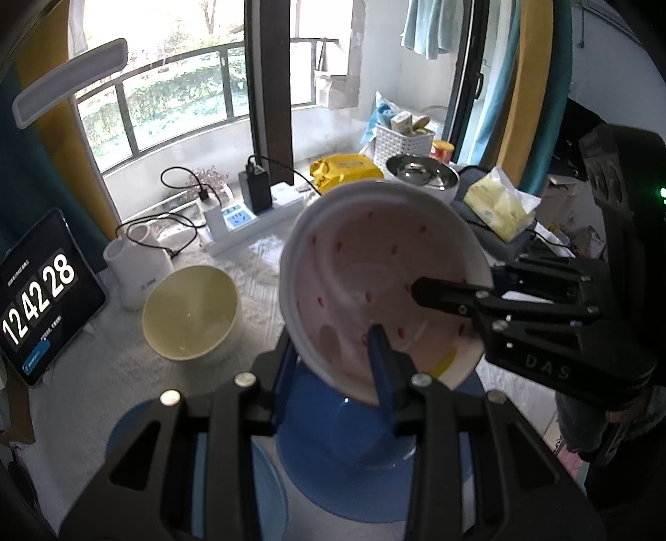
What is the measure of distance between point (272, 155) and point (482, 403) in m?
0.55

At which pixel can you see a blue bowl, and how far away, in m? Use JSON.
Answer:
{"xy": [341, 450], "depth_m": 0.190}

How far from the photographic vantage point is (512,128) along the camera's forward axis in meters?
0.71

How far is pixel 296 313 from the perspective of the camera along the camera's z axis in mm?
108

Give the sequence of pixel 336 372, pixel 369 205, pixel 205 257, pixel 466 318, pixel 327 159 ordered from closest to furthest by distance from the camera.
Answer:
pixel 336 372 → pixel 466 318 → pixel 369 205 → pixel 205 257 → pixel 327 159

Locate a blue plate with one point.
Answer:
(121,430)

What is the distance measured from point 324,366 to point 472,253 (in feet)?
0.36

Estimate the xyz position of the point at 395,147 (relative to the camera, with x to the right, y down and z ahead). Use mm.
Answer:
(127, -241, 455)

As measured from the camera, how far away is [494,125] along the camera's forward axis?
79.6 centimetres

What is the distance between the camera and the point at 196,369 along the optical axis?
0.816ft

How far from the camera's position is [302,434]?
173 mm

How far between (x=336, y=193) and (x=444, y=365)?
112 millimetres

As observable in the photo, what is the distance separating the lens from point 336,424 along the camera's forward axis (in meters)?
0.21

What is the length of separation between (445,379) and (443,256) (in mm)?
79

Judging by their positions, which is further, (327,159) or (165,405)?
(327,159)

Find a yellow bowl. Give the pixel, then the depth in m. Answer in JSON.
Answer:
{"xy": [190, 318], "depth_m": 0.280}

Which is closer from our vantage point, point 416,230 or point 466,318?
point 466,318

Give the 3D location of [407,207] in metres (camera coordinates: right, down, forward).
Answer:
(0.047, -0.038, 0.151)

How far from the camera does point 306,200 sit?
465mm

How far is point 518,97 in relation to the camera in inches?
23.94
